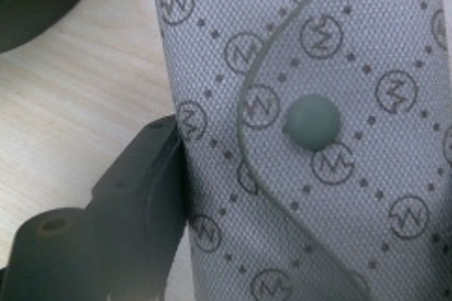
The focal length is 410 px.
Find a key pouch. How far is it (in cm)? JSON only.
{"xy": [310, 126], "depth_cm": 7.3}
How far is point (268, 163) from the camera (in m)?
0.075
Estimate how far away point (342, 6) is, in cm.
7.3
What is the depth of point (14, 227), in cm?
15.3
